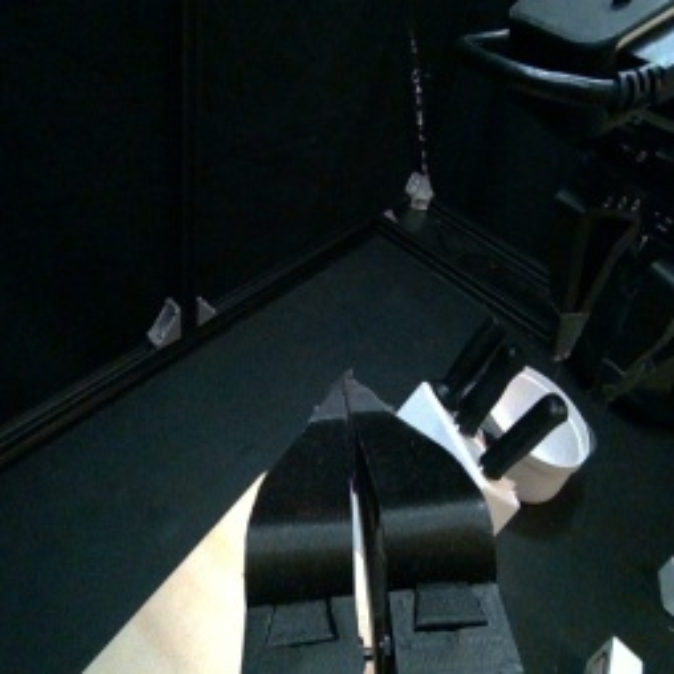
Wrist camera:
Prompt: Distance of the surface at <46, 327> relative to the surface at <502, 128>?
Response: 29 in

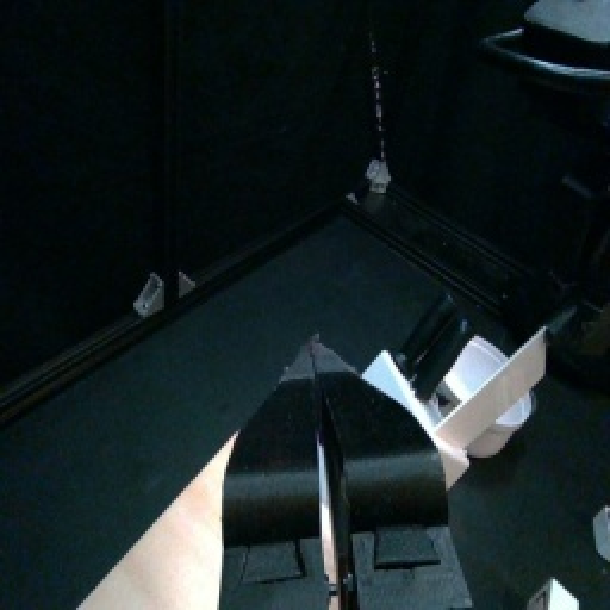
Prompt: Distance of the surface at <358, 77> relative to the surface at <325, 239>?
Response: 8 in

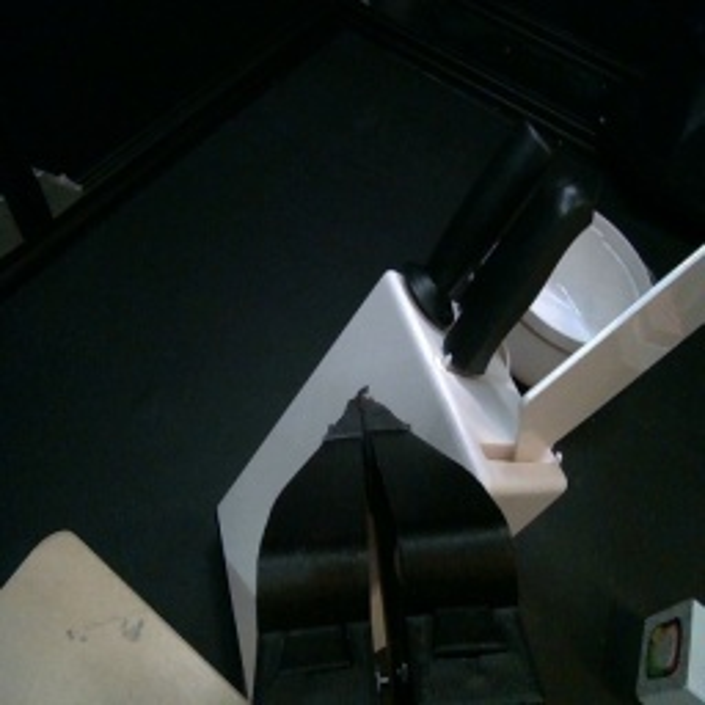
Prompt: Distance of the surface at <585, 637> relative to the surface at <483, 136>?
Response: 15 in

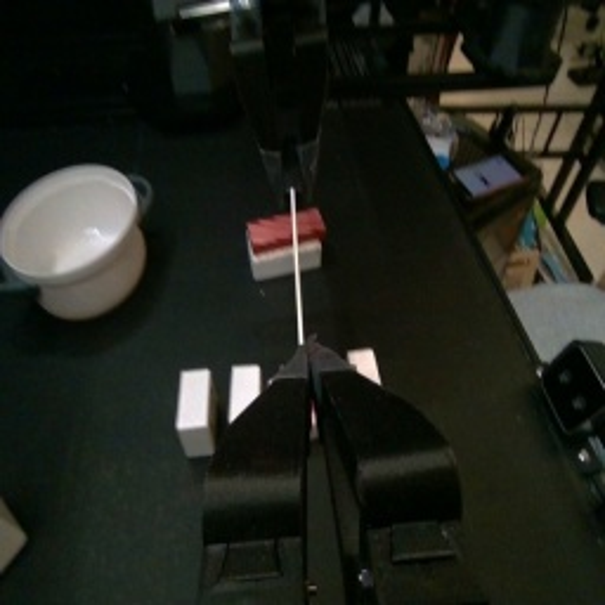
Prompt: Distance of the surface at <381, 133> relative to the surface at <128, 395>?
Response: 14 in

